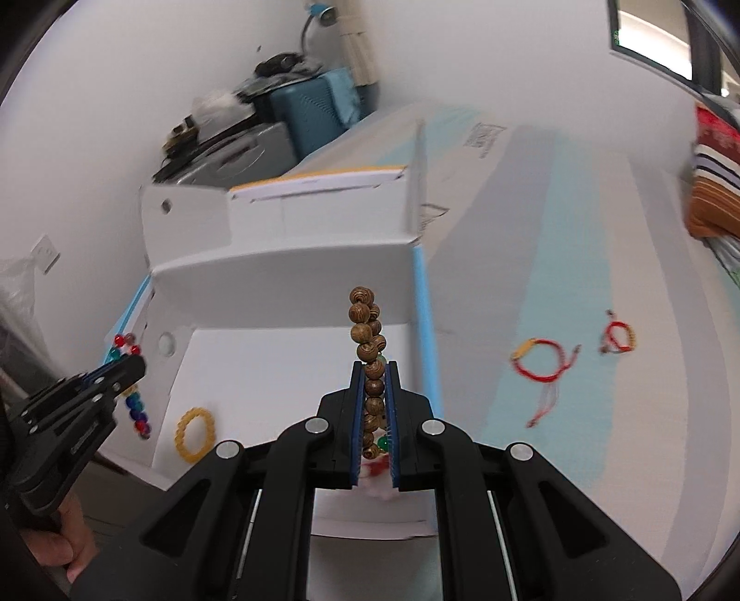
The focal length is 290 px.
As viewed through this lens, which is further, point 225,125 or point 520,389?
point 225,125

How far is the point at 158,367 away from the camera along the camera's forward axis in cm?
28.2

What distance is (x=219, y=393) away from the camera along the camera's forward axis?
0.295 metres

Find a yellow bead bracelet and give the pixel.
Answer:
(195, 433)

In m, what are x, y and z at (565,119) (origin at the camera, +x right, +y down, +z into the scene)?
(0.695, -0.673, 0.719)

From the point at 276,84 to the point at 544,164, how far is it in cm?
90.5

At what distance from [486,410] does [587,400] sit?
0.123m

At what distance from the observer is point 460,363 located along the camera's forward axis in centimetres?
29.6

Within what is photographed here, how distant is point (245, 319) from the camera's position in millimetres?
343

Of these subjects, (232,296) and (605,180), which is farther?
(605,180)

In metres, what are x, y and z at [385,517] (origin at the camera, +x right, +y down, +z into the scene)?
(0.007, 0.190, 0.197)

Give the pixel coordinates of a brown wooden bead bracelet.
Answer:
(363, 319)

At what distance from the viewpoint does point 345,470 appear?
61 mm

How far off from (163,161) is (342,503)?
1046mm

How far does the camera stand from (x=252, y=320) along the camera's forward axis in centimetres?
34.3

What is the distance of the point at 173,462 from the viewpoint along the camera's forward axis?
0.233m

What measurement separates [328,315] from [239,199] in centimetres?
32.4

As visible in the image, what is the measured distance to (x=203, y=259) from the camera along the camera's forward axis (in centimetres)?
27.8

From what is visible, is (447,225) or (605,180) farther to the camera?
(605,180)
